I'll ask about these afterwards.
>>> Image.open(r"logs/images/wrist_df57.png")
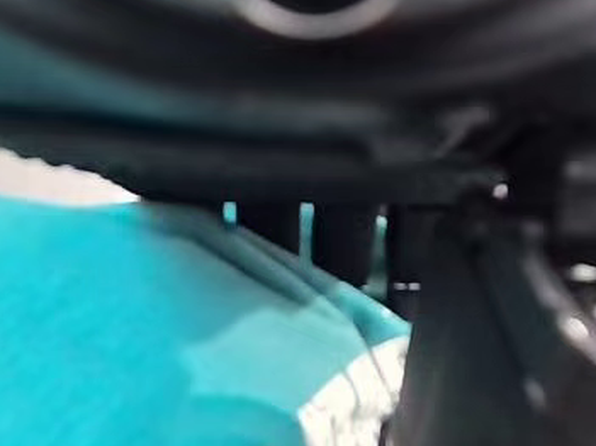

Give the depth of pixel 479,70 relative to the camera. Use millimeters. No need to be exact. 49 millimeters.
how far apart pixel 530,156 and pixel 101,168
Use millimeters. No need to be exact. 53 millimeters.
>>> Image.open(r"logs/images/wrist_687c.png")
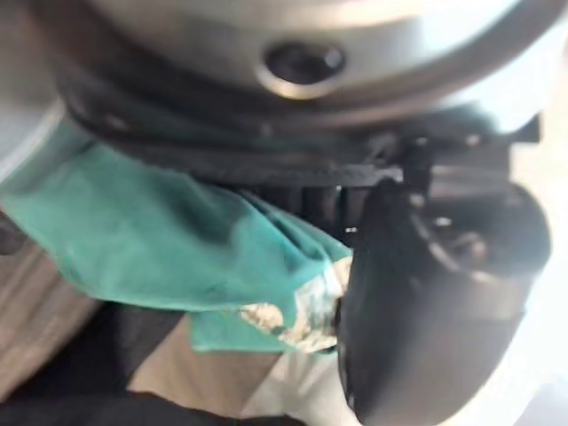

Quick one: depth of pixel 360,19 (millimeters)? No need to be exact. 35 millimeters.
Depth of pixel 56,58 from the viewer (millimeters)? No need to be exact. 46 millimeters.
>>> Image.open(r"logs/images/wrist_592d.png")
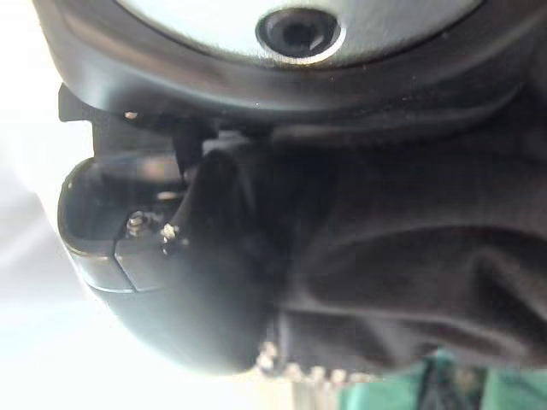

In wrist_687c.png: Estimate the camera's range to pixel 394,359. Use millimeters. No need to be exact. 53 millimeters.
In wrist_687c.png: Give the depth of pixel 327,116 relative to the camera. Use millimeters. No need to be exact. 45 millimeters.
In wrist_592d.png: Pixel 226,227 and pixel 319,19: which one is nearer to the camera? Pixel 319,19.
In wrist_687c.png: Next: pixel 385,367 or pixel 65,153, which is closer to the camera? Pixel 385,367.
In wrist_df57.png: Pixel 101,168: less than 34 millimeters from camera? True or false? False.
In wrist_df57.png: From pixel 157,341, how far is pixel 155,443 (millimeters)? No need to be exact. 16 millimeters.
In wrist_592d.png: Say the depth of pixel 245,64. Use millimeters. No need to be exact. 51 millimeters.
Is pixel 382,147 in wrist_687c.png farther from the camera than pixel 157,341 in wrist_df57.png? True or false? False.
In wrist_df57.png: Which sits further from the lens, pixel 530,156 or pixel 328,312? Pixel 328,312.
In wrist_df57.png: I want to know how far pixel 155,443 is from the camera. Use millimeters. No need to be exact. 78 millimeters.
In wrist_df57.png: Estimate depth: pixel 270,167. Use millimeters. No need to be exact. 65 millimeters.
